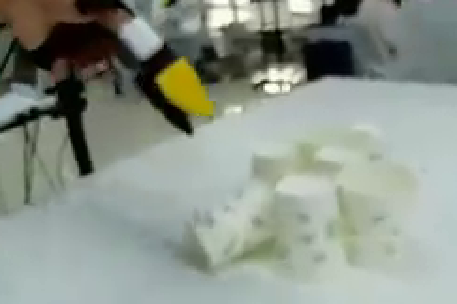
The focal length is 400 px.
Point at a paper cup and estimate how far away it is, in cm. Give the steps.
Location: (305, 199)
Edge pixels: (276, 230), (339, 222)
Apparent span = sqrt((339 - 276)**2 + (230 - 222)**2) = 64 px
Physical span ~ 5.5 cm
Depth = focal length * physical span / apparent span = 400 * 5.5 / 64 = 34.4 cm
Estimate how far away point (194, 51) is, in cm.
549.2
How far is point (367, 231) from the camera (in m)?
0.337
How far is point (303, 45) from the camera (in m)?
4.661
